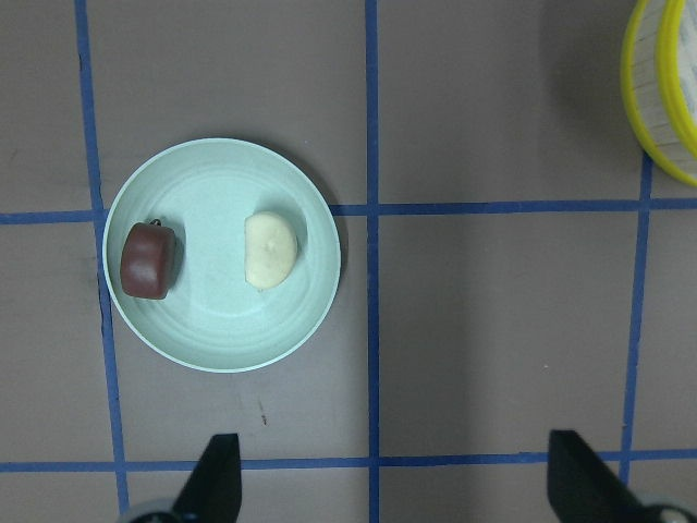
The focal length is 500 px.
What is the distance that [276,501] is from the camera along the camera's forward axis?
490 millimetres

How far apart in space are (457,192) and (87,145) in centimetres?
32.7

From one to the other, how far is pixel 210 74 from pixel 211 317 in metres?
0.21

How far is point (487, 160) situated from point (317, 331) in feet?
0.71

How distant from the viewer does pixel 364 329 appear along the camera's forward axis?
18.31 inches

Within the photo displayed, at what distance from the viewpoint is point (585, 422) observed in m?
0.48

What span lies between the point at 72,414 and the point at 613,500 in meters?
0.49

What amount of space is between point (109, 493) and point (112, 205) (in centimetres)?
28.2

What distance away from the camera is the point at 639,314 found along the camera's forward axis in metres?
0.47

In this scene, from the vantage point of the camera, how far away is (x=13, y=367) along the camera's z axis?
467 mm

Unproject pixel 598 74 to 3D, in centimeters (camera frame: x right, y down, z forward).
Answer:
(21.1, -16.0, 43.2)

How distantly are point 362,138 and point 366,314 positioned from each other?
157mm

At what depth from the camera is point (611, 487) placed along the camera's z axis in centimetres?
11.4

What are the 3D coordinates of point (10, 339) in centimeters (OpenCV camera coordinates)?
(-31.7, 7.3, 46.3)

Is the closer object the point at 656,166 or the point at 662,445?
the point at 656,166

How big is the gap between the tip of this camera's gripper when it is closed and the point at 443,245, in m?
0.31

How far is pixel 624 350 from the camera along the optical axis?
1.540 ft

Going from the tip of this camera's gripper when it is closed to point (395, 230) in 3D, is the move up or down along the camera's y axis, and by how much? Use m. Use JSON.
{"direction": "up", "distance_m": 0.086}

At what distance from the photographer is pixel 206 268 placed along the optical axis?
45.2cm

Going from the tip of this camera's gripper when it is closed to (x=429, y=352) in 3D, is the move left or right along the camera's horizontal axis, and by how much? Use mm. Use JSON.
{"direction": "right", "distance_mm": 59}

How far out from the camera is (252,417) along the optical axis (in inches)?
18.77

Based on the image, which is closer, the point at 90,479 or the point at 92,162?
the point at 92,162

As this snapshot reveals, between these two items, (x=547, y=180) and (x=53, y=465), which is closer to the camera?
(x=547, y=180)

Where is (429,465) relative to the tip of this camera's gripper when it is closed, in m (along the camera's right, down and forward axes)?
(0.062, 0.139, 0.325)

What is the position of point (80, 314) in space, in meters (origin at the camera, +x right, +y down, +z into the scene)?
(-0.250, 0.049, 0.460)
